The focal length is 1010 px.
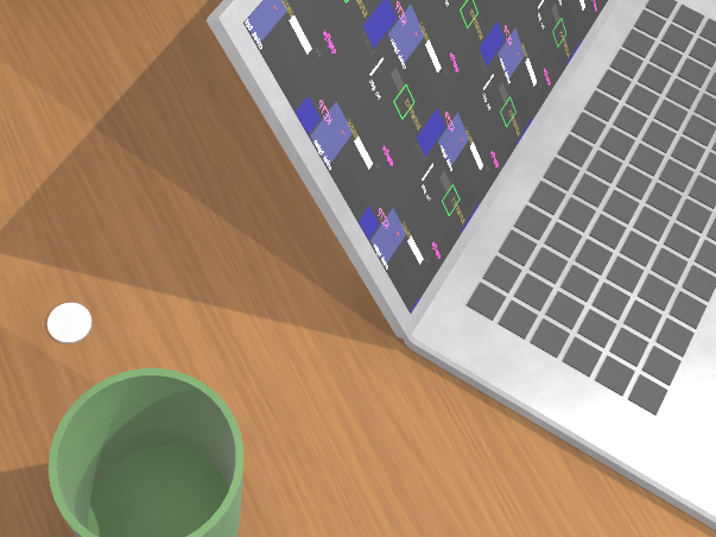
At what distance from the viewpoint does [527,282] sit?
1.760 feet

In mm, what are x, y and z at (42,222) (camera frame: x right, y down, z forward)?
(-167, -24, 532)

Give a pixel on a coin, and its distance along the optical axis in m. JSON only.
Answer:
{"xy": [69, 322], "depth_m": 0.507}

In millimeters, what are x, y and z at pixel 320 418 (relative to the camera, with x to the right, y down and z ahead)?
(-19, 75, 503)

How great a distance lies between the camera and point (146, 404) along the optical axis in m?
0.43

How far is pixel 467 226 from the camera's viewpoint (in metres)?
0.54

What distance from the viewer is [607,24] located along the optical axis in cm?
62.5

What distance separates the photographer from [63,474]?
393 mm

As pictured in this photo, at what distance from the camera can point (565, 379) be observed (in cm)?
51.5

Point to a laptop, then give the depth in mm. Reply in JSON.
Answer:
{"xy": [600, 208], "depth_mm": 564}

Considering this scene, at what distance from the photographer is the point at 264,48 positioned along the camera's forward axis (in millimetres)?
402

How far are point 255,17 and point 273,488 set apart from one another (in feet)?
0.73

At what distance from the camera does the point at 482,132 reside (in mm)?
536

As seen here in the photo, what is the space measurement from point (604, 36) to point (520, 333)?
0.21 m
